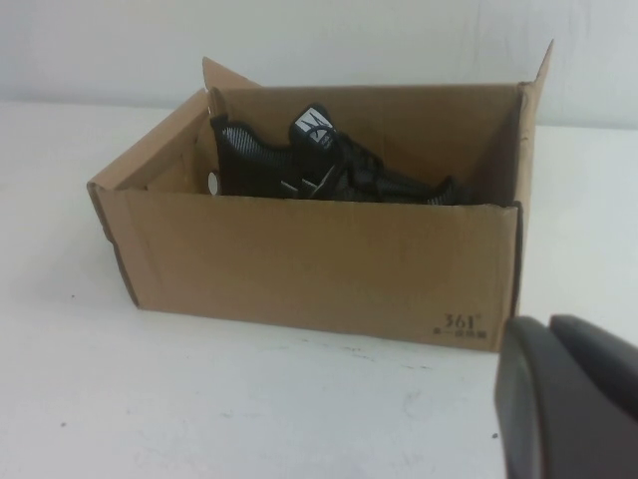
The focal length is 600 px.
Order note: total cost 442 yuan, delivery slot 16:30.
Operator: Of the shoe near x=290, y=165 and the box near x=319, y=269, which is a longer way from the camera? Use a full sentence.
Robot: In terms of distance to the camera, between the shoe near x=290, y=165 and the box near x=319, y=269 the larger belongs to the shoe.
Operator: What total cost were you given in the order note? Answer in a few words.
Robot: 442 yuan
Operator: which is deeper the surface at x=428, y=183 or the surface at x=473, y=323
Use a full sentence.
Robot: Comparing how far the surface at x=428, y=183 and the surface at x=473, y=323 are from the camera, the farther is the surface at x=428, y=183.
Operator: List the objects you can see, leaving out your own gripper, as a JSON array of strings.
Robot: ["open cardboard box", "black shoe"]
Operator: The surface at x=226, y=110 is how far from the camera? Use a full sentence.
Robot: From the viewpoint of this photo, the surface at x=226, y=110 is 629mm away.
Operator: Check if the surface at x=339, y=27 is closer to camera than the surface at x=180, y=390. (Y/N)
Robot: N
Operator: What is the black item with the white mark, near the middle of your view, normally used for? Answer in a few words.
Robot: Wearing on a foot
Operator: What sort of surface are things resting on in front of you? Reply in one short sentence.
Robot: They are on a flat white surface with a few small dark specks.
